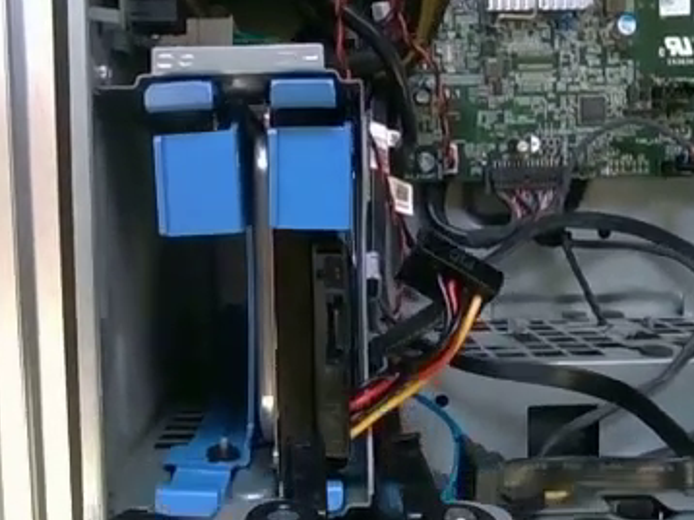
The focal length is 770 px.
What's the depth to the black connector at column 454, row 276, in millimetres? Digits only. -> 196
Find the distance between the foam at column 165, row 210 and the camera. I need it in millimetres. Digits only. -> not in the image
